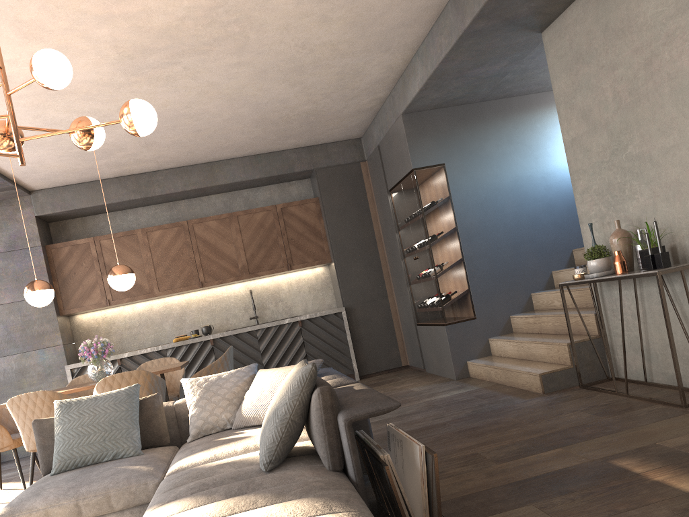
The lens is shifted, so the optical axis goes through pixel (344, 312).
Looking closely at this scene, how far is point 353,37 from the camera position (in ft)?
15.5

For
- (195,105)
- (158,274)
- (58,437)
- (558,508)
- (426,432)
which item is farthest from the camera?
(158,274)

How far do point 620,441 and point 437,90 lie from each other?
3.68 meters

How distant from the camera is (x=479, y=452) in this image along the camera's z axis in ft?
11.3

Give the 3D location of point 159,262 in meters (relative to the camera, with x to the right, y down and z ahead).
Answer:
(-2.30, -0.62, 7.39)

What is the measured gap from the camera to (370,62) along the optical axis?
529 cm

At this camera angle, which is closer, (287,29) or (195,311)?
(287,29)

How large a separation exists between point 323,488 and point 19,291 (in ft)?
20.2

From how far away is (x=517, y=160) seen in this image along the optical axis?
622 cm

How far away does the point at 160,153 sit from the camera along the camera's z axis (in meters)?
6.64

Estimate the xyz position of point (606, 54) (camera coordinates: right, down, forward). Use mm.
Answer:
(1755, -1732, 3978)

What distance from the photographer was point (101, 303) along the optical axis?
7261mm

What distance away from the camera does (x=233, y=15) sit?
4.01m

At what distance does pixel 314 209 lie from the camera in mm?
7721

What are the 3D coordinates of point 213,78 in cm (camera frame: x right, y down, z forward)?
(-109, -195, 494)

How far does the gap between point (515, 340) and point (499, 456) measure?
2.39 m

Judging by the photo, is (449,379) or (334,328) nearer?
(449,379)

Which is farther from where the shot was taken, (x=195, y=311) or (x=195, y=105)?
(x=195, y=311)

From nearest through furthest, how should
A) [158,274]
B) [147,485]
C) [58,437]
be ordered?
[147,485] → [58,437] → [158,274]

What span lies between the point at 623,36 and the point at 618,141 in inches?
25.9

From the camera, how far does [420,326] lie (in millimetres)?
6880

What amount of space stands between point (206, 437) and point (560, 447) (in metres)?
2.06

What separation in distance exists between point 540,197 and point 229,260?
3.79m
